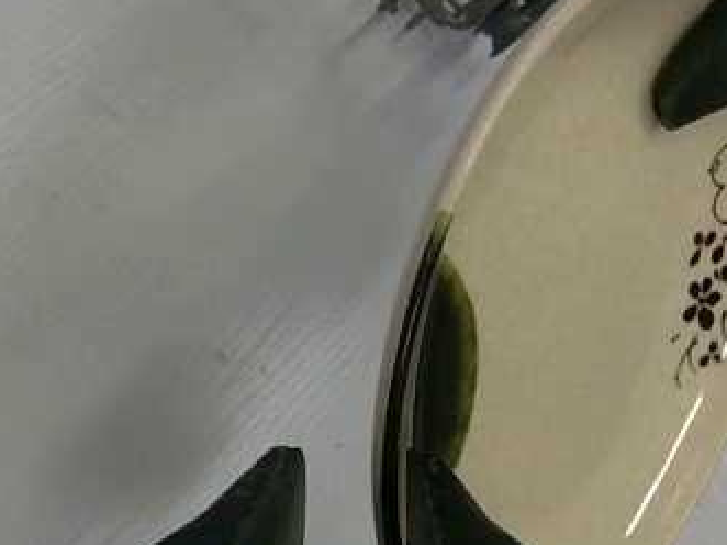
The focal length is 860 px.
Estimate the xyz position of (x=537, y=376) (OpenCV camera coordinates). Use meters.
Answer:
(0.037, 0.022, 0.179)

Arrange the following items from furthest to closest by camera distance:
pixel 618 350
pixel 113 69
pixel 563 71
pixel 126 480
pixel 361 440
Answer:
pixel 361 440 > pixel 113 69 > pixel 126 480 > pixel 618 350 > pixel 563 71

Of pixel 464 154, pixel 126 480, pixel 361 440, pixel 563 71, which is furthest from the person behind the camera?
pixel 361 440

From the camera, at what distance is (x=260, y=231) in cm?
36.7

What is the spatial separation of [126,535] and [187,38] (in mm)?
200

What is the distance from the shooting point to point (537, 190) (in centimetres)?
16.4

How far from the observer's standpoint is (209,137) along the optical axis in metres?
0.36

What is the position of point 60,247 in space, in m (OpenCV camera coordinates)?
(-0.112, -0.009, 0.324)

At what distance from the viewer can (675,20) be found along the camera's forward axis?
17.0 cm

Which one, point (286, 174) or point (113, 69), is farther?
point (286, 174)

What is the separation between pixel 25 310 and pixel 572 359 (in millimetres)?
209

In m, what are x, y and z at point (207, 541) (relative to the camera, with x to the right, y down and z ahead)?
(-0.018, 0.031, 0.097)

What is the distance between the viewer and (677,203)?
20.2cm

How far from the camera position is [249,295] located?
14.16 inches

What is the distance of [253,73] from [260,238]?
0.233 feet

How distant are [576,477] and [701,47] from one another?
3.82 inches

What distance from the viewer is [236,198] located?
0.36 m

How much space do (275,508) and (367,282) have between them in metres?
0.28

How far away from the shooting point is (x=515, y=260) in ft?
0.54

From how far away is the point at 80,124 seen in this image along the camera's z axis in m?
0.34

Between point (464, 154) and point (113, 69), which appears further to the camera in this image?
point (113, 69)

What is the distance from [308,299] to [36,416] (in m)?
0.12

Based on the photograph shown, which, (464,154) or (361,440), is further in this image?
(361,440)
